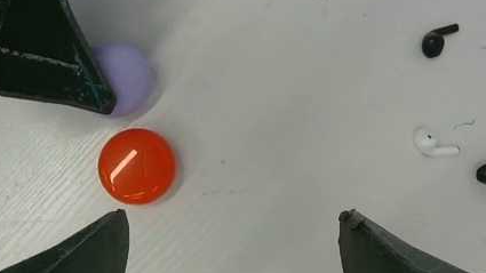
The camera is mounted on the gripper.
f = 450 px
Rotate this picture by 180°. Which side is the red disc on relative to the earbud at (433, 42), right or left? right
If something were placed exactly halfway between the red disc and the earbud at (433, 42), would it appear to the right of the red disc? yes
